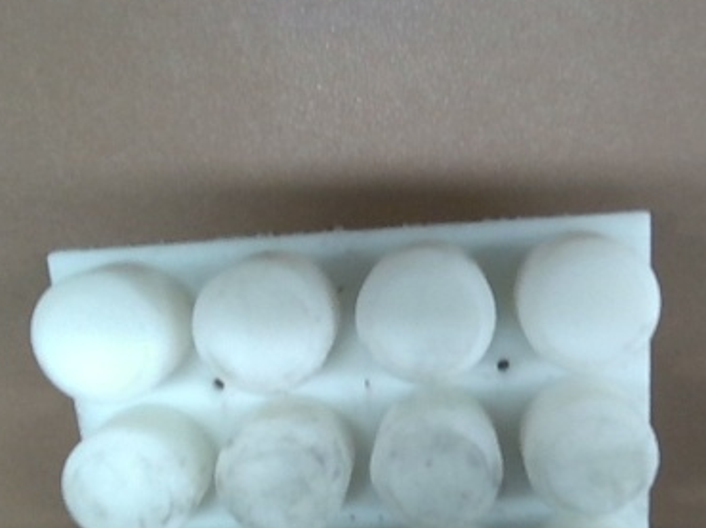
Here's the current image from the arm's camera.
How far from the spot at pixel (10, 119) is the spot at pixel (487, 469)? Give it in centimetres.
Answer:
About 12.5 cm.
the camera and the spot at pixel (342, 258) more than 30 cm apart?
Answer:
No.
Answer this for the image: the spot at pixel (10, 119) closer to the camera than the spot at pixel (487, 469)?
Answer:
No.
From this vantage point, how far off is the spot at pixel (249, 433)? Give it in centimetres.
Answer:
About 15.3 cm.
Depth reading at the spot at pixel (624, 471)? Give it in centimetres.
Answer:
About 14.2 cm.
